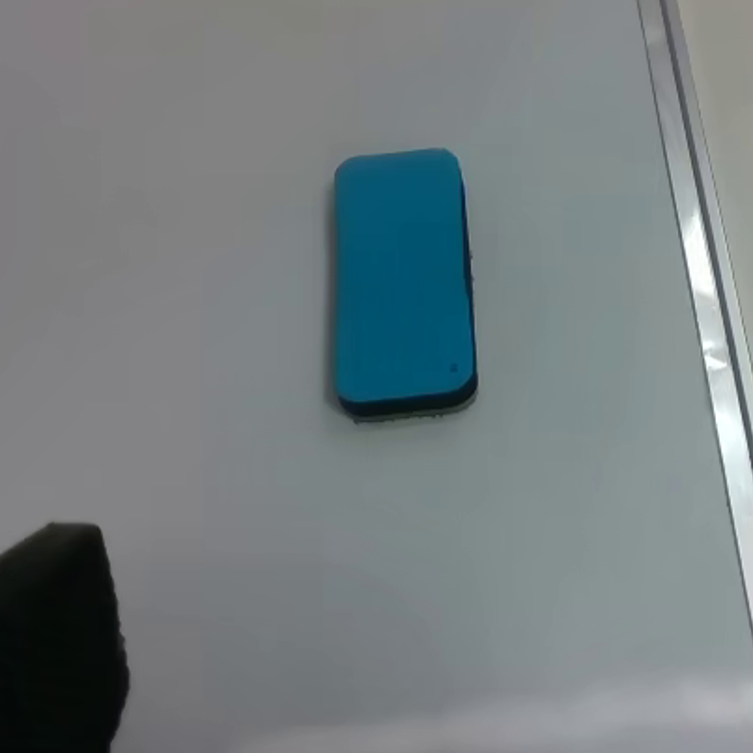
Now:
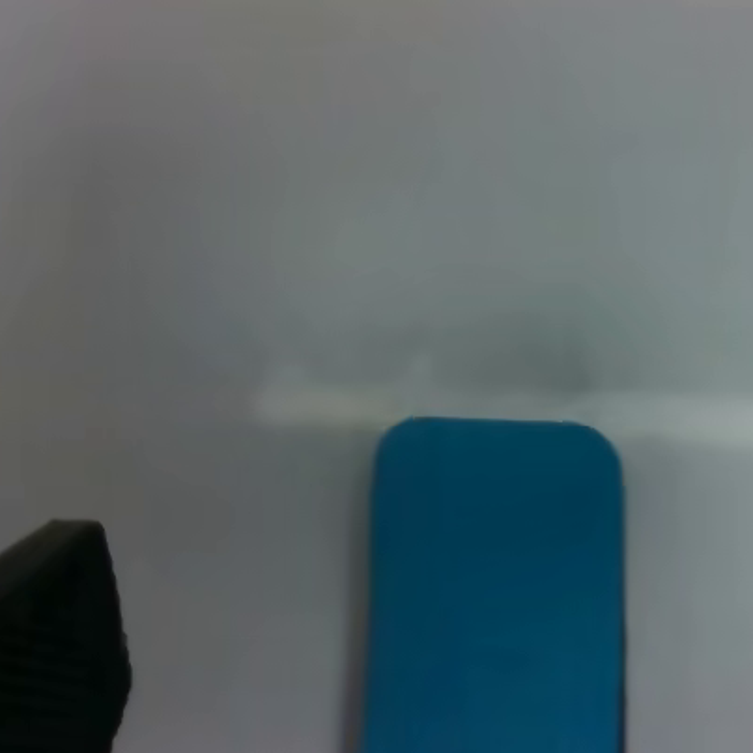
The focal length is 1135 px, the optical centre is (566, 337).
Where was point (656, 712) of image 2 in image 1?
[516, 300]
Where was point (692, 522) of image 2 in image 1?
[528, 225]
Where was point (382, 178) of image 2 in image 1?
[354, 109]
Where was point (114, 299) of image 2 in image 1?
[218, 170]
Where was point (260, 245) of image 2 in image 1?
[292, 142]
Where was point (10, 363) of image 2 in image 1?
[164, 201]
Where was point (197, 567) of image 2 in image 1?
[271, 270]
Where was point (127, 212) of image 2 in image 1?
[222, 136]
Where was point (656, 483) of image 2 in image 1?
[508, 212]
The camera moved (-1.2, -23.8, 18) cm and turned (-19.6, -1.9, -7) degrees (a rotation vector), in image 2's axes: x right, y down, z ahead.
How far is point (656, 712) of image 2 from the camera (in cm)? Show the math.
Same point in image 1: (516, 300)
Lens distortion: small
Without the rotation = (516, 300) rotated by (19.6, 1.9, 7) degrees = (582, -112)
Shift in y = -112 - 712 = -824 px
Pixels from centre = -112 - 337 = -449 px
Depth = (focal length * move down - pixels from centre * move ahead) / shift = (1135 * (-23.8) - (-449) * 18) / (-824) = (-27013 - (-8082)) / (-824) = -18931 / (-824) = 23.0 cm
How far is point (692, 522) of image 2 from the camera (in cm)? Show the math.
Same point in image 1: (528, 225)
Lens distortion: small
Without the rotation = (528, 225) rotated by (19.6, 1.9, 7) degrees = (605, -199)
Shift in y = -199 - 522 = -721 px
Pixels from centre = -199 - 337 = -536 px
Depth = (focal length * move down - pixels from centre * move ahead) / shift = (1135 * (-23.8) - (-536) * 18) / (-721) = (-27013 - (-9648)) / (-721) = -17365 / (-721) = 24.1 cm
